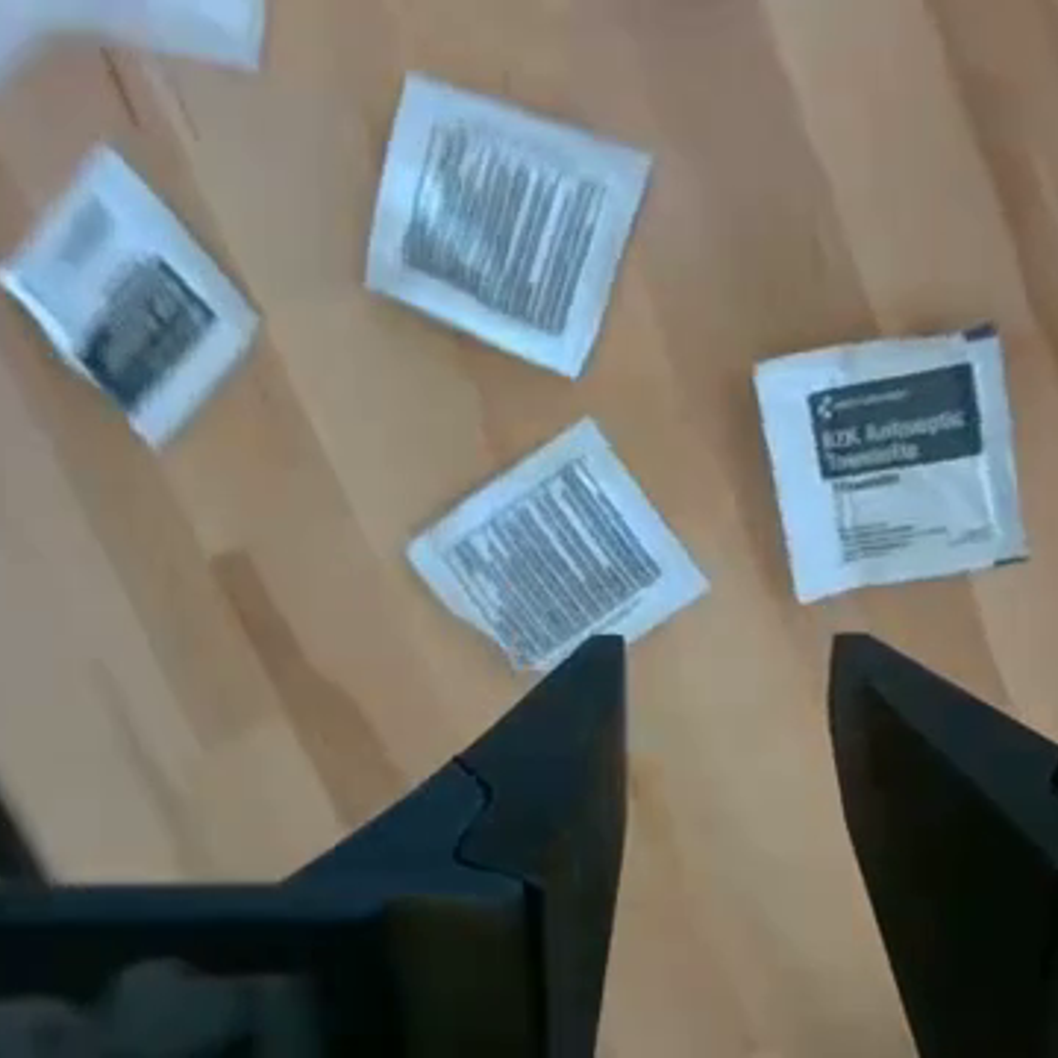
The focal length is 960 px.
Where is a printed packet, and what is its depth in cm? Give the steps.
Pixel: (891, 465)
Endpoints: (774, 483), (1011, 439)
Apparent size = √((1011 - 774)² + (483 - 439)²) = 241 px
Actual size ≈ 5.3 cm
Distance = focal length × actual size / apparent size = 960 × 5.3 / 241 = 21.1 cm
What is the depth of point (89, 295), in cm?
23.1
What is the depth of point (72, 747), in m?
0.269
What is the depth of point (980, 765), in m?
0.074
